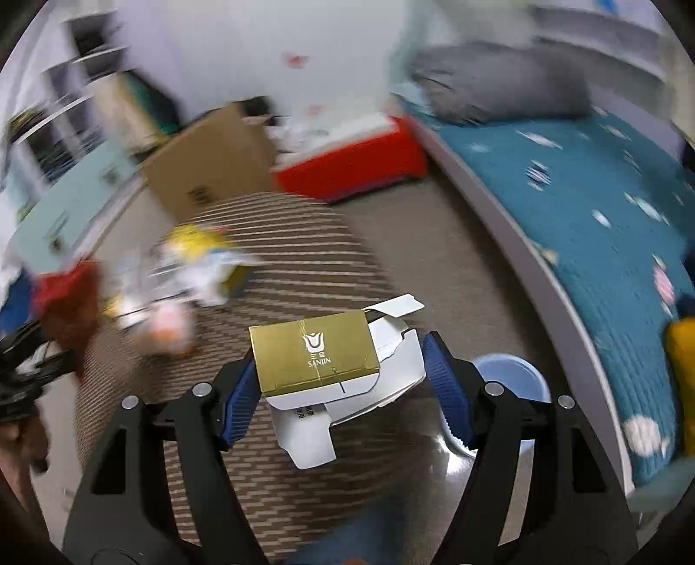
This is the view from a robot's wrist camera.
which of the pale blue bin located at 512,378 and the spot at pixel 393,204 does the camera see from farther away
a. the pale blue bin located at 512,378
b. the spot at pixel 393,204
b

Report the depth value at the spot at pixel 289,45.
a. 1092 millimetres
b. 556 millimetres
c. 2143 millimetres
a

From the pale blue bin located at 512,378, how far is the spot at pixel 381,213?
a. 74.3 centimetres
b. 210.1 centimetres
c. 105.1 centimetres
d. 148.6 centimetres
c

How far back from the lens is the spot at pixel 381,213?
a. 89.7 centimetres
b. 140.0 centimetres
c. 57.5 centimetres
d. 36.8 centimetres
b

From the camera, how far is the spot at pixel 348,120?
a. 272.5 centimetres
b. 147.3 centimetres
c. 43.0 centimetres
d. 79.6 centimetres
b

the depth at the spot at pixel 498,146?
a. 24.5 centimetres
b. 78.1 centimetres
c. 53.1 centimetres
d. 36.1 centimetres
b

